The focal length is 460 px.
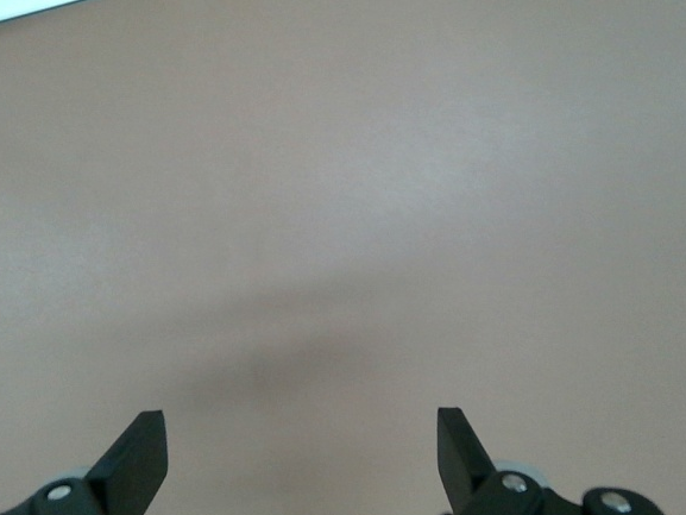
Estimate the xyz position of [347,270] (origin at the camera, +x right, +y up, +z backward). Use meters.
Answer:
(0.005, -0.016, -0.567)

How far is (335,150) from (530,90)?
238mm

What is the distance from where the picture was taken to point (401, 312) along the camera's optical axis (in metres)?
0.567

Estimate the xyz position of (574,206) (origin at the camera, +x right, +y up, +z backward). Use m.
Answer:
(0.273, 0.060, -0.545)

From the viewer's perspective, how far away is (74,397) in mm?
597

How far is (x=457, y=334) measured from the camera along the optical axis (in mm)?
565

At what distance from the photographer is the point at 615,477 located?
56.8cm

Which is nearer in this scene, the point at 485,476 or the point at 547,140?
the point at 485,476

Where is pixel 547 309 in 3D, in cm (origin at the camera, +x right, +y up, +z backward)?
(24.5, -6.3, -55.7)

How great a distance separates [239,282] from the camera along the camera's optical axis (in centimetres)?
57.5

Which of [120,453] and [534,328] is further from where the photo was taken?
[534,328]

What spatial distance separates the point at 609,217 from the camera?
1.785 ft

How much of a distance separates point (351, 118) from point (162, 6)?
0.273m

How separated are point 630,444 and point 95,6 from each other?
85.1cm

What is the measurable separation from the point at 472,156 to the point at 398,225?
119mm

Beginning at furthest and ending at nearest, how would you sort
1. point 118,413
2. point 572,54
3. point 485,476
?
point 118,413
point 572,54
point 485,476

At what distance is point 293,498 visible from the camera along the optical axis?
0.592 metres

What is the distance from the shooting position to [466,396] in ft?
1.869

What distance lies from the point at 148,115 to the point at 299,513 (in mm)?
540

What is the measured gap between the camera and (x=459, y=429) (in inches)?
5.20

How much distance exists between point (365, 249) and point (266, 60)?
25.9 centimetres

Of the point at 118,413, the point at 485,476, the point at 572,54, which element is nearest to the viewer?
the point at 485,476

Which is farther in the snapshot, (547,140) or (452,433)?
(547,140)
